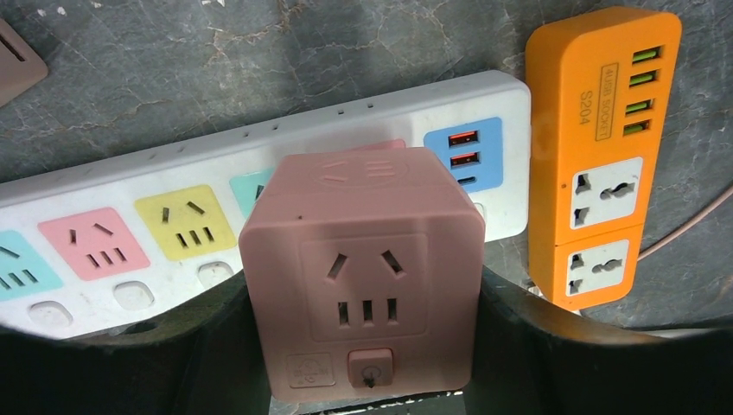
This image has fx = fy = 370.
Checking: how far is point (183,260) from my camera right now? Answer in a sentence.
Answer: Point (183,260) has a depth from the camera of 17.3 centimetres.
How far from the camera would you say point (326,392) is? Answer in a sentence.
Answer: The picture puts point (326,392) at a depth of 10.5 centimetres.
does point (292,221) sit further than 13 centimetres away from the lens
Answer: No.
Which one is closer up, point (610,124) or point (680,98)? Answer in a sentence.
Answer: Checking point (610,124) against point (680,98), the one with less depth is point (610,124).
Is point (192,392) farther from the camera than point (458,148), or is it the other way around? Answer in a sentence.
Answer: Between point (192,392) and point (458,148), the object deeper in the scene is point (458,148).
